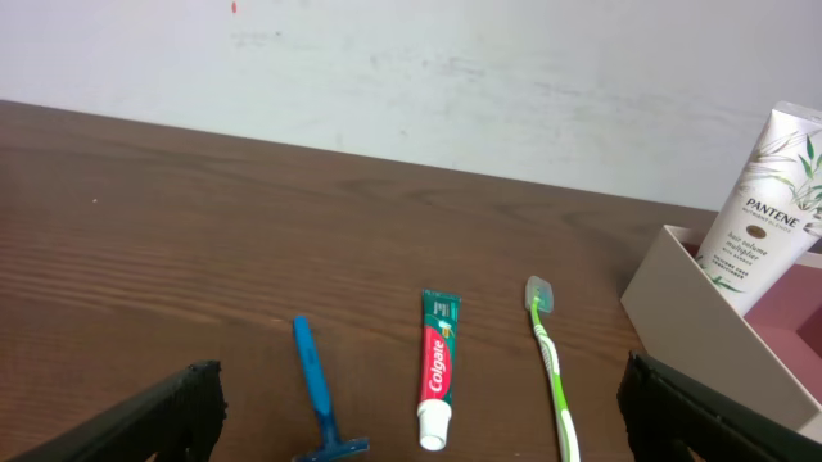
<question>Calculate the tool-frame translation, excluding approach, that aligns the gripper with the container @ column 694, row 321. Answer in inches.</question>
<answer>right: 8.3 inches, then down: 4.9 inches</answer>
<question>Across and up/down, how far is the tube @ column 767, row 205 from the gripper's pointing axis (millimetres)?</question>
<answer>right: 254 millimetres, then down: 42 millimetres</answer>
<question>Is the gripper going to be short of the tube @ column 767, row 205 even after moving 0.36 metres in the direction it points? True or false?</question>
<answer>false</answer>
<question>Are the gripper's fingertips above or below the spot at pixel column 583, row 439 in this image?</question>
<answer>above</answer>
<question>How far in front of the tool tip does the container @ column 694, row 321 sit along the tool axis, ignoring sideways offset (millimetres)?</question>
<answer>about 180 millimetres</answer>
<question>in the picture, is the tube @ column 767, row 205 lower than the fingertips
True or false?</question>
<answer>false</answer>
